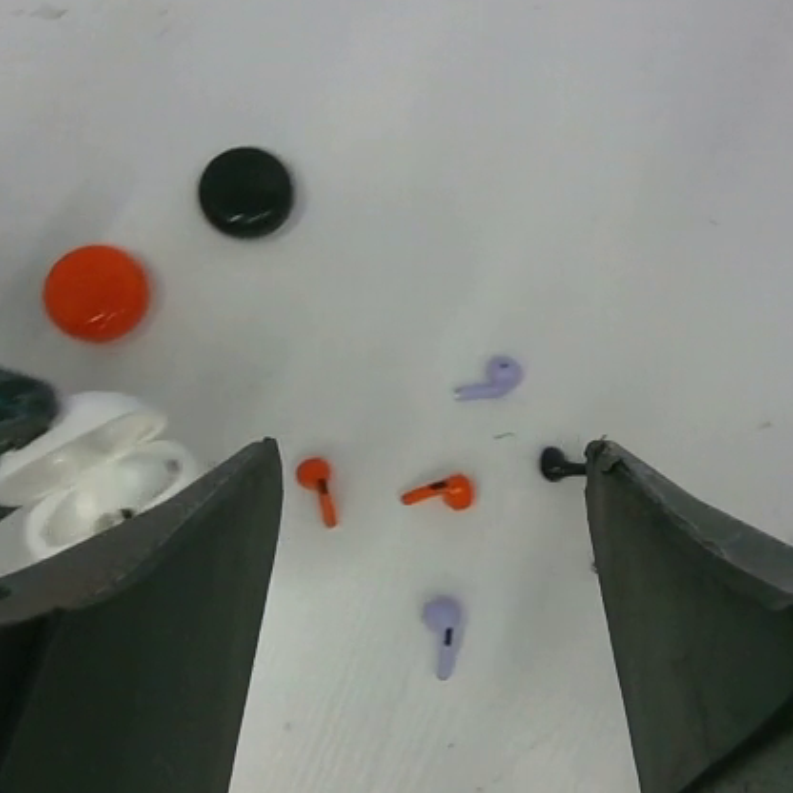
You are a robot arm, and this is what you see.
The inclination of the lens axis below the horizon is 76°.
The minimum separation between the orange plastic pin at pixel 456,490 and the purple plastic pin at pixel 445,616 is 0.039m.
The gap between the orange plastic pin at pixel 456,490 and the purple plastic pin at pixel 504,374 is 0.037m.
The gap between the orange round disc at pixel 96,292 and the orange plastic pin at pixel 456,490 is 0.153m.
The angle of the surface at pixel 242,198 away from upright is 88°.
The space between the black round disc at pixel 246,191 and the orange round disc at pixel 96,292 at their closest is 0.039m.
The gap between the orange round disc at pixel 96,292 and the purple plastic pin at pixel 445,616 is 0.190m.
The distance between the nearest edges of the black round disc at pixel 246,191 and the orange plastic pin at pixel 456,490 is 0.145m.
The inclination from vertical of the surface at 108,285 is 84°.
